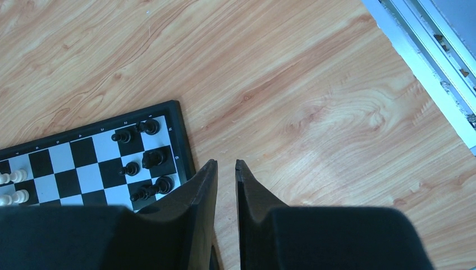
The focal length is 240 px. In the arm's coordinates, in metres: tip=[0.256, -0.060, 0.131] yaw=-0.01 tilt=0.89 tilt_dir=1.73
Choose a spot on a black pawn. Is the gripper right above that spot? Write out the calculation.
Black pawn: pixel (131, 169)
Spot straight below the gripper: (251, 152)
Gap right in the picture ≈ -0.130 m
Gap up in the picture ≈ -0.020 m
Picture right, in the arm's axes = (cos(yaw), sin(yaw)) = (cos(-0.01), sin(-0.01)) = (1.000, -0.010)
Picture up, in the arm's axes = (-sin(yaw), cos(yaw)) = (0.010, 1.000)
Move = gap right × picture right + gap up × picture up = -0.130 × (1.000, -0.010) + (-0.020) × (0.010, 1.000) = (-0.130, -0.019) m
Target = tip + move = (0.256, -0.060) + (-0.130, -0.019) = (0.126, -0.079) m
Length of the move = √((-0.130)² + (-0.019)²) = 0.131 m
Lined up (within 0.02 m)? 0.131 ≥ 0.02, so no
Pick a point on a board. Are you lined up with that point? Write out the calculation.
Board: pixel (72, 161)
Spot straight below the gripper: (251, 152)
Gap right in the picture ≈ -0.215 m
Gap up in the picture ≈ -0.015 m
Picture right, in the arm's axes = (cos(yaw), sin(yaw)) = (cos(-0.01), sin(-0.01)) = (1.000, -0.010)
Picture up, in the arm's axes = (-sin(yaw), cos(yaw)) = (0.010, 1.000)
Move = gap right × picture right + gap up × picture up = -0.215 × (1.000, -0.010) + (-0.015) × (0.010, 1.000) = (-0.215, -0.013) m
Target = tip + move = (0.256, -0.060) + (-0.215, -0.013) = (0.041, -0.073) m
Length of the move = √((-0.215)² + (-0.013)²) = 0.215 m
Lined up (within 0.02 m)? 0.215 ≥ 0.02, so no
